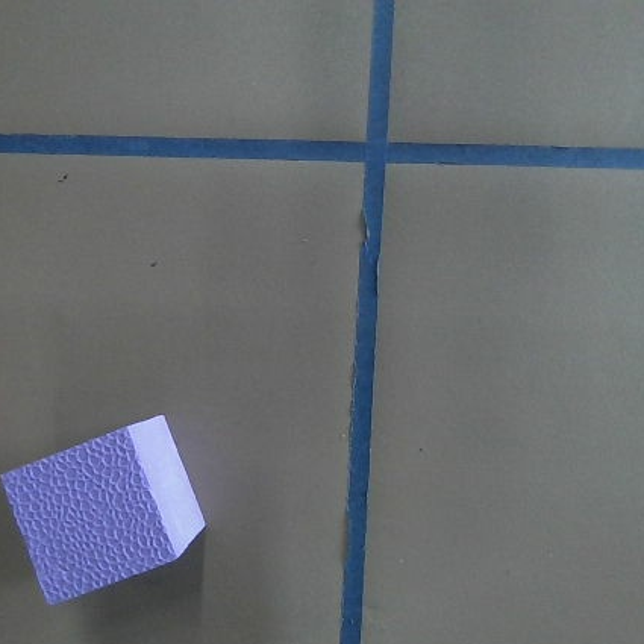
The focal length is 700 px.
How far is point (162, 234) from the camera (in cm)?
36.1
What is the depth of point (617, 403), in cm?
34.5
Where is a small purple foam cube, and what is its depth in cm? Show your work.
Position in the image: (106, 508)
Endpoints: (25, 540), (188, 479)
Size in the image = √((188 − 25)² + (540 − 479)²) = 174 px
Real size ≈ 8.0 cm
Distance = focal length × real size / size in the image = 700 × 8.0 / 174 = 32.2 cm
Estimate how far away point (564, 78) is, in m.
0.347
